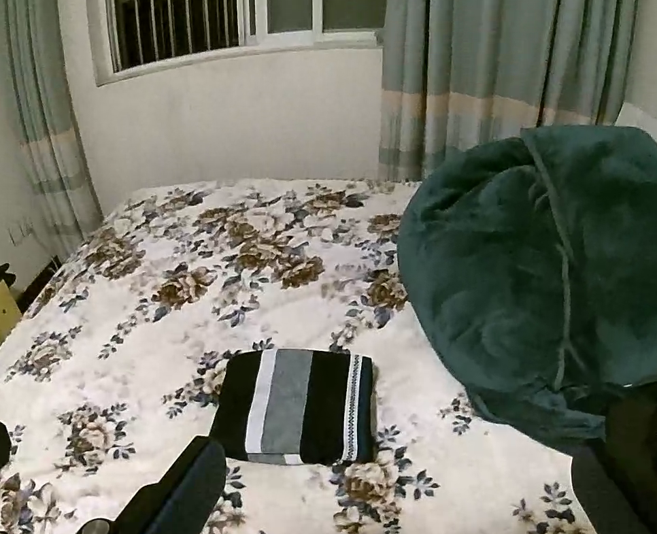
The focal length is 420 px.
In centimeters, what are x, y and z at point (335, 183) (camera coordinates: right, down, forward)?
(2.1, -30.3, 153.4)

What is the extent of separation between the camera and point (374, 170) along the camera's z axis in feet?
5.714

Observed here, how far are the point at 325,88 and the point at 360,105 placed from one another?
15.5cm

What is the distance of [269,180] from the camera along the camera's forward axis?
1606mm

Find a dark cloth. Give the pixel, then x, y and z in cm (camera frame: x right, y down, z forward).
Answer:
(646, 437), at (59.4, 31.1, 59.4)

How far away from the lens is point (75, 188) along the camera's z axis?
1.875 meters

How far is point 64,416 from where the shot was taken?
0.810 metres

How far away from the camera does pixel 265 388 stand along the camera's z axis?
850 millimetres

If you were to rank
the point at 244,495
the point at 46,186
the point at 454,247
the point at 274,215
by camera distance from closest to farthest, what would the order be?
1. the point at 244,495
2. the point at 454,247
3. the point at 274,215
4. the point at 46,186

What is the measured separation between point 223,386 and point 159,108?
4.639ft

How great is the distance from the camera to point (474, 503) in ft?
2.039

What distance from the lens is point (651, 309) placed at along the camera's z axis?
0.658m

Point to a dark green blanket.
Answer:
(571, 280)

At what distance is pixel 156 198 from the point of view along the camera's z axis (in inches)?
63.67

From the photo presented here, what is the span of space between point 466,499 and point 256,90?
5.265 feet

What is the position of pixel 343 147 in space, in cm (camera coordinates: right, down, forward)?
(4.9, -48.8, 170.9)

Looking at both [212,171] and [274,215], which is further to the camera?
[212,171]

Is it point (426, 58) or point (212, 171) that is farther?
point (212, 171)

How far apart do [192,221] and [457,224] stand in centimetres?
90.8
